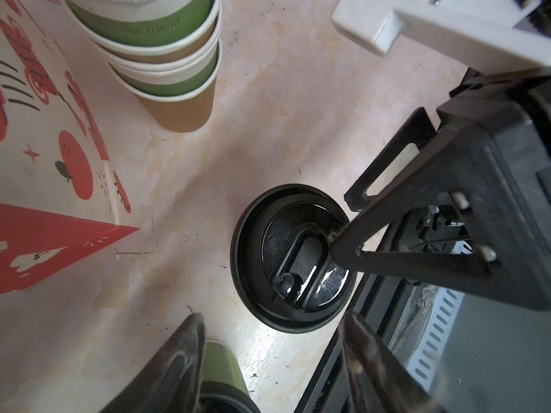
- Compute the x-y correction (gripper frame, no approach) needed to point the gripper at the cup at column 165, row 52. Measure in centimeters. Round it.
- left by 6 cm and up by 10 cm
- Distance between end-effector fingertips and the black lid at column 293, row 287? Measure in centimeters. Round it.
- ~4 cm
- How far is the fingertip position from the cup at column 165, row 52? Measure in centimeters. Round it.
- ~14 cm
